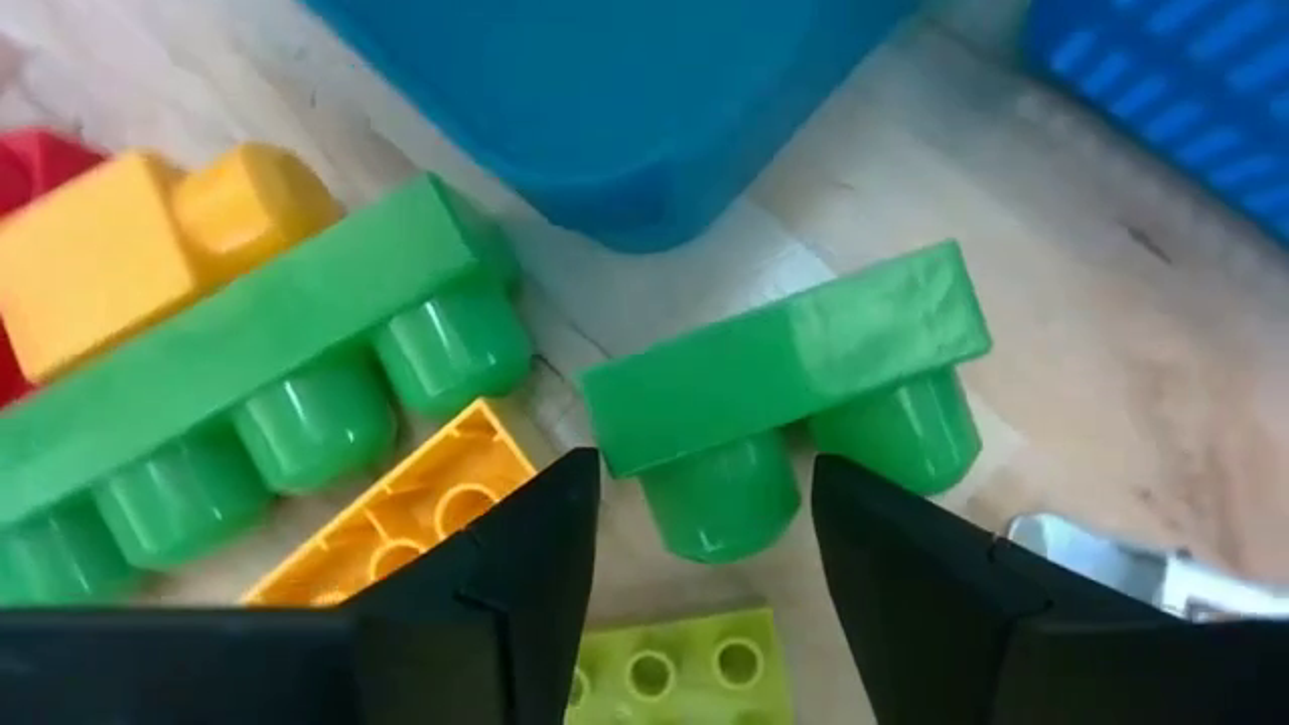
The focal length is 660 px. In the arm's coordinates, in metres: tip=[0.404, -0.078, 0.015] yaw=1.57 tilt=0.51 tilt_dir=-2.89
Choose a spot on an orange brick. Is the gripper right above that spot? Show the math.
Orange brick: pixel (413, 506)
Going straight down, the gripper lands at: (708, 478)
Gap right in the image ≈ -0.055 m
Gap up in the image ≈ -0.005 m
Image right, in the arm's axes = (cos(yaw), sin(yaw)) = (cos(1.57), sin(1.57)) = (0.001, 1.000)
Image up, in the arm's axes = (-sin(yaw), cos(yaw)) = (-1.000, 0.001)
Move = gap right * image right + gap up * image up = -0.055 * (0.001, 1.000) + (-0.005) * (-1.000, 0.001) = (0.005, -0.055) m
Goal = tip + move = (0.404, -0.078) + (0.005, -0.055) = (0.409, -0.133) m
Length of the move = sqrt(0.005^2 + (-0.055)^2) = 0.055 m
Lined up (within 0.02 m)? 0.055 >= 0.02, so no
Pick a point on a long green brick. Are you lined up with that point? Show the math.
Long green brick: pixel (244, 383)
Going straight down, the gripper lands at: (708, 478)
Gap right in the image ≈ -0.082 m
Gap up in the image ≈ 0.017 m
Image right, in the arm's axes = (cos(yaw), sin(yaw)) = (cos(1.57), sin(1.57)) = (0.001, 1.000)
Image up, in the arm's axes = (-sin(yaw), cos(yaw)) = (-1.000, 0.001)
Move = gap right * image right + gap up * image up = -0.082 * (0.001, 1.000) + 0.017 * (-1.000, 0.001) = (-0.017, -0.082) m
Goal = tip + move = (0.404, -0.078) + (-0.017, -0.082) = (0.387, -0.160) m
Length of the move = sqrt((-0.017)^2 + (-0.082)^2) = 0.084 m
Lined up (within 0.02 m)? 0.084 >= 0.02, so no
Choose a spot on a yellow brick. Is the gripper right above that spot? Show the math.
Yellow brick: pixel (141, 232)
Going straight down, the gripper lands at: (708, 478)
Gap right in the image ≈ -0.105 m
Gap up in the image ≈ 0.045 m
Image right, in the arm's axes = (cos(yaw), sin(yaw)) = (cos(1.57), sin(1.57)) = (0.001, 1.000)
Image up, in the arm's axes = (-sin(yaw), cos(yaw)) = (-1.000, 0.001)
Move = gap right * image right + gap up * image up = -0.105 * (0.001, 1.000) + 0.045 * (-1.000, 0.001) = (-0.045, -0.105) m
Goal = tip + move = (0.404, -0.078) + (-0.045, -0.105) = (0.359, -0.183) m
Length of the move = sqrt((-0.045)^2 + (-0.105)^2) = 0.114 m
Lined up (within 0.02 m)? 0.114 >= 0.02, so no
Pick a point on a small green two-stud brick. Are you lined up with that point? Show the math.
Small green two-stud brick: pixel (796, 393)
Going straight down, the gripper lands at: (708, 478)
Gap right in the image ≈ 0.014 m
Gap up in the image ≈ 0.013 m
Image right, in the arm's axes = (cos(yaw), sin(yaw)) = (cos(1.57), sin(1.57)) = (0.001, 1.000)
Image up, in the arm's axes = (-sin(yaw), cos(yaw)) = (-1.000, 0.001)
Move = gap right * image right + gap up * image up = 0.014 * (0.001, 1.000) + 0.013 * (-1.000, 0.001) = (-0.013, 0.014) m
Goal = tip + move = (0.404, -0.078) + (-0.013, 0.014) = (0.391, -0.064) m
Length of the move = sqrt((-0.013)^2 + 0.014^2) = 0.019 m
Lined up (within 0.02 m)? 0.019 < 0.02, so yes
